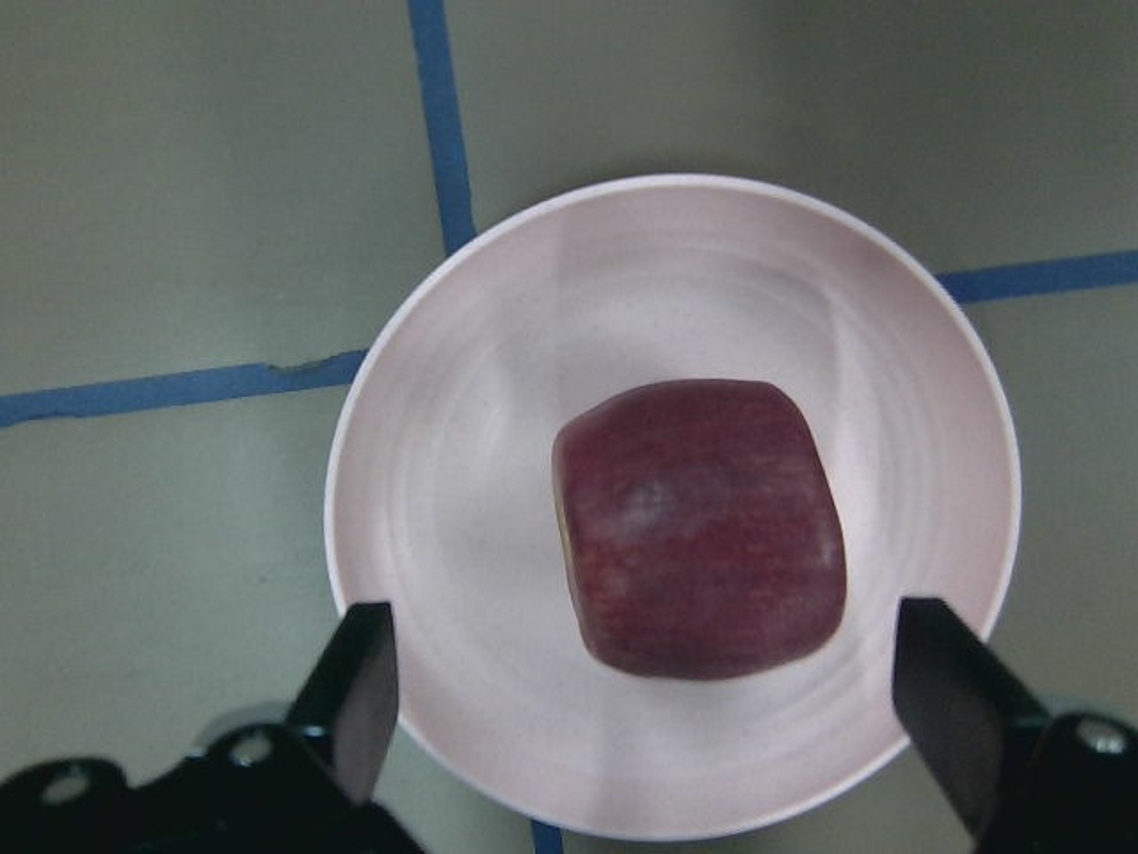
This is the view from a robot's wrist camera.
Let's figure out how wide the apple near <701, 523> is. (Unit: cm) Something like 5.9 cm.
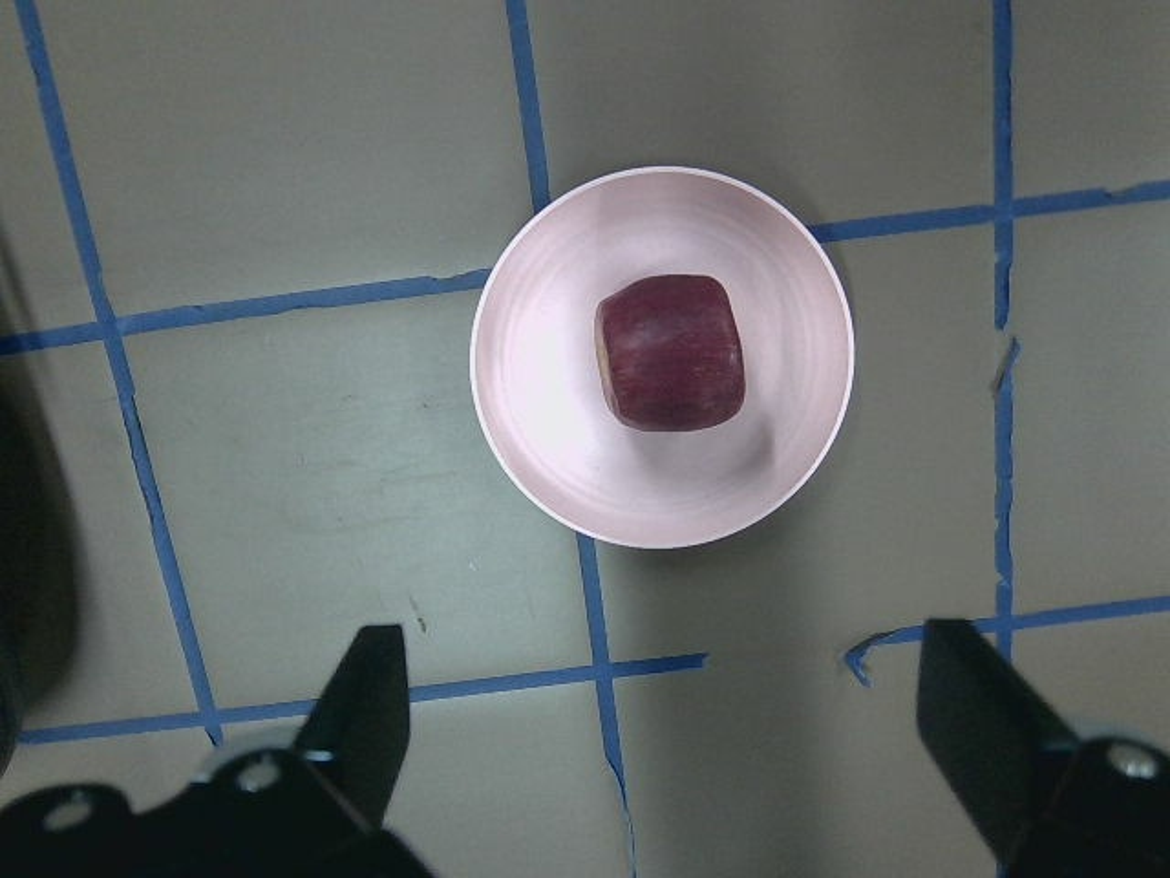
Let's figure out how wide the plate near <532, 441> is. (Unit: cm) Something like 19.3 cm.
